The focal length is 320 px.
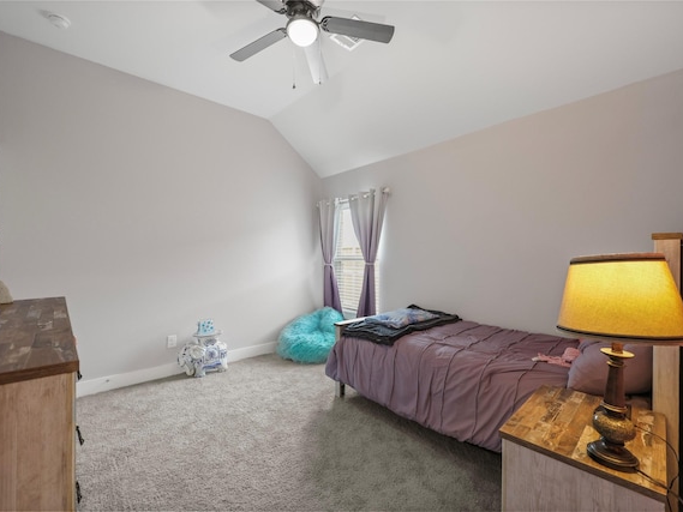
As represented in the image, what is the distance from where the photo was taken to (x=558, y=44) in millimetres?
2136

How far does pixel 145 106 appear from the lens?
3.08 m

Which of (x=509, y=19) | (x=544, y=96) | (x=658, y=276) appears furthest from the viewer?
(x=544, y=96)

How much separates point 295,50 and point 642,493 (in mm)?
3244

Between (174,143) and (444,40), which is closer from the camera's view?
(444,40)

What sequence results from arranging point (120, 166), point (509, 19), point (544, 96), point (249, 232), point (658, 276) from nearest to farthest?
point (658, 276) < point (509, 19) < point (544, 96) < point (120, 166) < point (249, 232)

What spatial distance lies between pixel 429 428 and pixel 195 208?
3041 mm

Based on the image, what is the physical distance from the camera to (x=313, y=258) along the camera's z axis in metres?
4.51

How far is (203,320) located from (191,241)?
88cm

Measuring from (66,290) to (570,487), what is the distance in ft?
11.7

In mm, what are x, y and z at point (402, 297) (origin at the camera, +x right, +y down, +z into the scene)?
(686, 476, 3627)

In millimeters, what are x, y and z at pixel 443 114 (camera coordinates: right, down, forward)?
(928, -1300, 2944)

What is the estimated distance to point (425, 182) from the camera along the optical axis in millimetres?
3388

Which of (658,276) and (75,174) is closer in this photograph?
(658,276)

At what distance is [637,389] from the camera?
1479 mm

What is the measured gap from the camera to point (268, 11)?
2268mm

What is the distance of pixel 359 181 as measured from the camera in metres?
4.05

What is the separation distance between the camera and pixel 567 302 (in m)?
1.09

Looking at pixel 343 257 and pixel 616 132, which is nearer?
pixel 616 132

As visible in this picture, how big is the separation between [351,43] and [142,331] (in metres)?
3.25

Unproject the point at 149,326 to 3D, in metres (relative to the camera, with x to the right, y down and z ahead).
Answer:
(-1.93, 0.71, 3.10)

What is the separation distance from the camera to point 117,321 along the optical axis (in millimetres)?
2921

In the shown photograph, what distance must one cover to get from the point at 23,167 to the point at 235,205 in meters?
1.82
